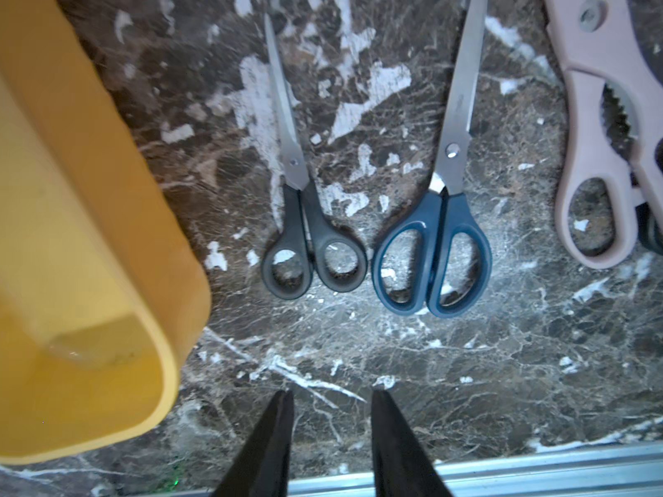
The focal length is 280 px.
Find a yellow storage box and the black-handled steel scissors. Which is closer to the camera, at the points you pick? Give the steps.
Yellow storage box: at (76, 294), depth: about 19.3 cm
Black-handled steel scissors: at (300, 195), depth: about 15.7 cm
Depths: 15.7 < 19.3
Closer: black-handled steel scissors
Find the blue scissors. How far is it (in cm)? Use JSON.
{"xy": [441, 218], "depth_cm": 15.4}
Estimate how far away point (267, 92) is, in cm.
14.4
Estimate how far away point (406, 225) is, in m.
0.153
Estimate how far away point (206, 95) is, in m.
0.146
